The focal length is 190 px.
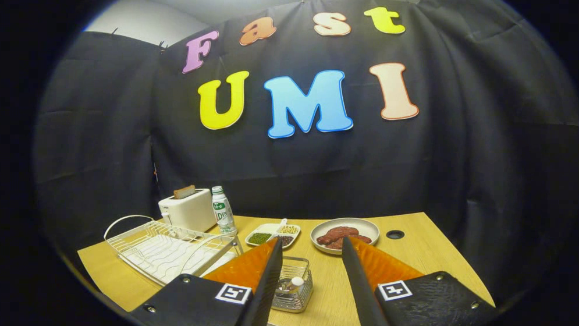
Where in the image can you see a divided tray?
(273,234)

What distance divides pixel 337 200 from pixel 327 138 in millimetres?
294

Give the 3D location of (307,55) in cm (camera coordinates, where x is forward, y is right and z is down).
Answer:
(72.7, 6.5, -55.4)

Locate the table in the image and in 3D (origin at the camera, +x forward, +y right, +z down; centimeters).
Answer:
(436, 251), at (31.5, 35.2, 25.3)

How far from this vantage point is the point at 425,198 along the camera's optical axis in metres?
0.640

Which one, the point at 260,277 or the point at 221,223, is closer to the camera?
the point at 260,277

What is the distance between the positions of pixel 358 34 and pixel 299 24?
0.999ft

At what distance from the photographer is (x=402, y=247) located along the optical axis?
1.263 feet

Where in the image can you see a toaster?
(187, 208)

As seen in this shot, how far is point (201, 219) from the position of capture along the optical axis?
620 mm

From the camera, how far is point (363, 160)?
70.9cm

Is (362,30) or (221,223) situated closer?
(221,223)

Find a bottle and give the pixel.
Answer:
(222, 210)

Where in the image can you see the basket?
[292, 284]

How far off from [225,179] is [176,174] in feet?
1.190

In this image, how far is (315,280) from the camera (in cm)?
33.7

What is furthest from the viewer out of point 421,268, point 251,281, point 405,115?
point 405,115

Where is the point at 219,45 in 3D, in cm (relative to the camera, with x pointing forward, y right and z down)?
(84.8, -43.3, -77.3)

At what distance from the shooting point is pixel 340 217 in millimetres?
753

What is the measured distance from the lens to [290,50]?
2.443 feet

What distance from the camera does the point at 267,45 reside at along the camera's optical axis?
771 mm

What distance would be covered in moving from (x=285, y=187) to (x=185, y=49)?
4.058ft
